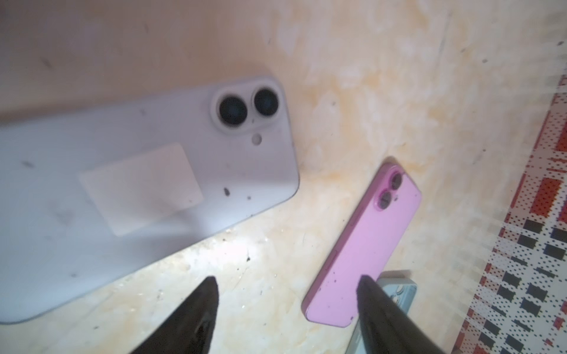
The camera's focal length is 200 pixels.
The spot at (x=273, y=337) sits 0.162 m from the camera.
Looking at the spot at (x=195, y=306) and the spot at (x=368, y=85), the one further back is the spot at (x=368, y=85).
The actual distance between the purple phone at (x=368, y=245) and the white phone at (x=138, y=189) is close to 0.179 m.
In this image, the depth of the white phone at (x=138, y=189) is roughly 0.092 m.
As far as I can tell, the purple phone at (x=368, y=245) is 0.185 m from the camera.
From the lens, the spot at (x=134, y=211) is about 0.093 m away.
In this photo, of the spot at (x=398, y=165) and the spot at (x=55, y=119), the one closer to the camera is the spot at (x=55, y=119).
